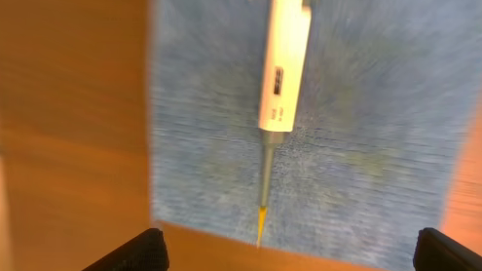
Input: Sideways distance, fingertips to the cloth at [396, 102]? Don't use digits.
Output: Eighty-seven millimetres to the right.
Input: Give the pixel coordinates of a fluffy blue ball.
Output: Not in this picture.
